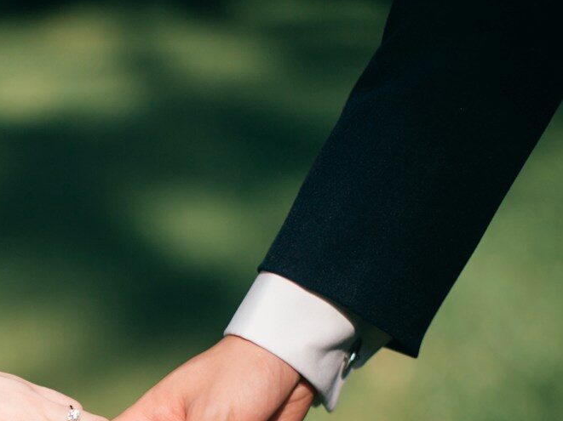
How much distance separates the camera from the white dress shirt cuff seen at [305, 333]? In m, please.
0.823
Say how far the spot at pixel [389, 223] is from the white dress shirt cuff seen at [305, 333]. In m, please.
0.078
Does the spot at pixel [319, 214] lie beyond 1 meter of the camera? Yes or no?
No.
